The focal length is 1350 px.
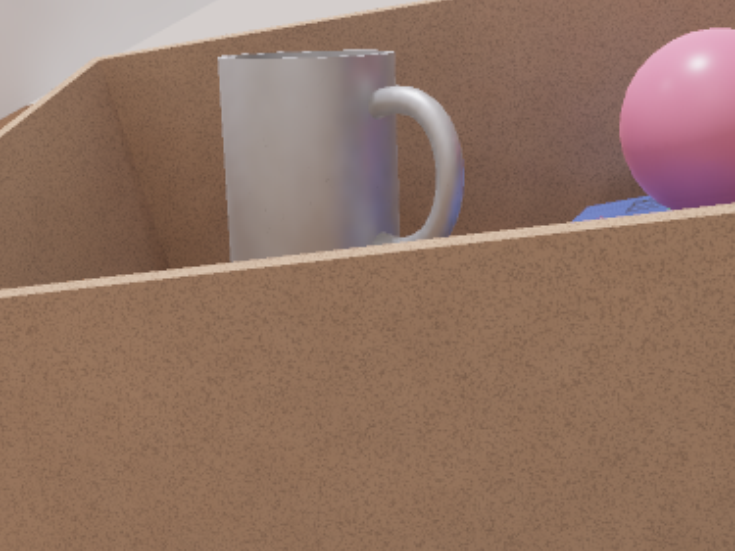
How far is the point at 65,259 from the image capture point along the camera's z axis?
23.02 inches

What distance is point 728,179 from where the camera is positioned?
0.46 m

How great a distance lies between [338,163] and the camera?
490 millimetres

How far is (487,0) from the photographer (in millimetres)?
576

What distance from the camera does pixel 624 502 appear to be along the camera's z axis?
36.7 cm

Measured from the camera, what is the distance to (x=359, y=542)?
0.40 m

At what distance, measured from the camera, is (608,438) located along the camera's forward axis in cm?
35.9
